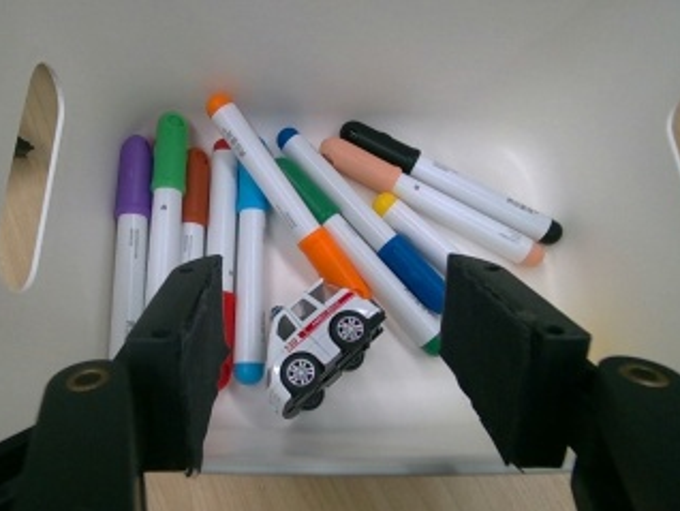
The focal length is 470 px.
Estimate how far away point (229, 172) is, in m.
0.25
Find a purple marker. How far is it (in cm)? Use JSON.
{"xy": [135, 159], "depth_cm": 23.3}
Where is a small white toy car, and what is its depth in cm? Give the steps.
Pixel: (323, 330)
Endpoints: (267, 386), (358, 296)
Size in the image = √((358 - 267)² + (386 - 296)²) = 128 px
Real size ≈ 5.9 cm
Depth = focal length · real size / size in the image = 470 · 5.9 / 128 = 21.7 cm
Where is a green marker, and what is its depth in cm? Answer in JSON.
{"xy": [400, 304], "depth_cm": 23.6}
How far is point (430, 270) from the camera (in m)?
0.24
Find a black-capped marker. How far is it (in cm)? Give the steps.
Pixel: (388, 148)
Endpoints: (344, 127), (559, 237)
Size in the image = √((559 - 344)² + (237 - 127)²) = 242 px
Real size ≈ 13.4 cm
Depth = focal length · real size / size in the image = 470 · 13.4 / 242 = 26.0 cm
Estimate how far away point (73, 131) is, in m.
0.19
